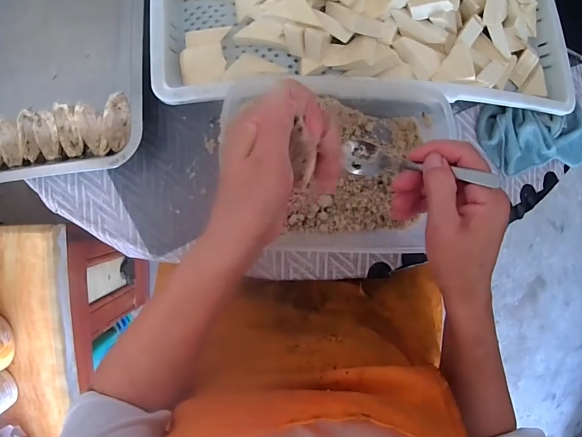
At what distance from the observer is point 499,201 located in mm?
249

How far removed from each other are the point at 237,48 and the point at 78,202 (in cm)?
23.9

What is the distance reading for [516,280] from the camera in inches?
44.29

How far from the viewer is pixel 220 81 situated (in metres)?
0.368

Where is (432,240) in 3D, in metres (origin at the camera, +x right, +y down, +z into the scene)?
(0.097, 0.013, 0.262)

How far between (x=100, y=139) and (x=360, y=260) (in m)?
0.299

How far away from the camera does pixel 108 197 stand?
1.307 feet

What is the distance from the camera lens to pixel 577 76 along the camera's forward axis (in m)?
0.414

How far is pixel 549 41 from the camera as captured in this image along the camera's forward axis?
0.381 m

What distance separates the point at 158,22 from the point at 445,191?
0.301 meters

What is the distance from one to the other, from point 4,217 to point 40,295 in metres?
0.768

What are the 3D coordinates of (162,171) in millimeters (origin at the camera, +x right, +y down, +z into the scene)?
(-132, -51, 399)

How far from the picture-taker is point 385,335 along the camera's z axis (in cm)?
41.9

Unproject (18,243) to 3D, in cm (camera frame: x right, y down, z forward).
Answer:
(-42.9, 2.7, 52.5)

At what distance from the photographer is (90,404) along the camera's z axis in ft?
0.879

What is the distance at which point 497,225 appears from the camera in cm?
25.3
